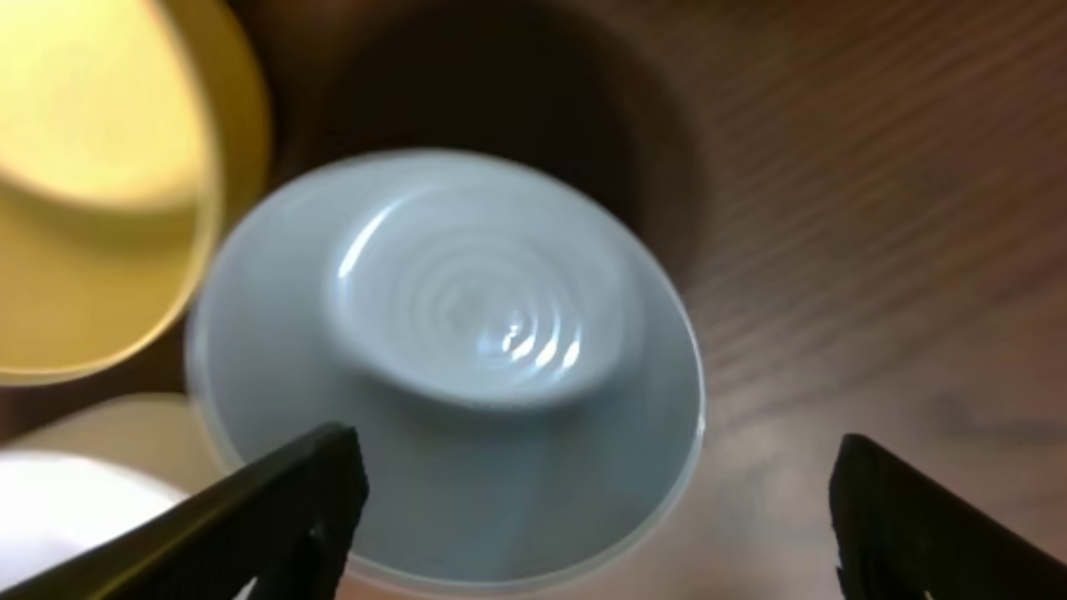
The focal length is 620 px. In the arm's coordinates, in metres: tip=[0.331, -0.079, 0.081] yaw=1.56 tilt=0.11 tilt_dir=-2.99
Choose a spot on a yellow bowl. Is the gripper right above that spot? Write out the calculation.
Yellow bowl: at (126, 105)
Going straight down, the gripper lands at: (596, 279)
Gap right in the image: about -0.130 m
Gap up in the image: about 0.049 m
Image right, in the arm's axes = (cos(yaw), sin(yaw)) = (cos(1.56), sin(1.56)) = (0.011, 1.000)
Image up, in the arm's axes = (-sin(yaw), cos(yaw)) = (-1.000, 0.011)
Move = gap right * image right + gap up * image up = -0.130 * (0.011, 1.000) + 0.049 * (-1.000, 0.011) = (-0.050, -0.129) m
Goal = tip + move = (0.331, -0.079) + (-0.050, -0.129) = (0.281, -0.208) m
Distance to move = sqrt((-0.050)^2 + (-0.129)^2) = 0.138 m
Lined up (within 0.02 m)? 0.138 >= 0.02, so no
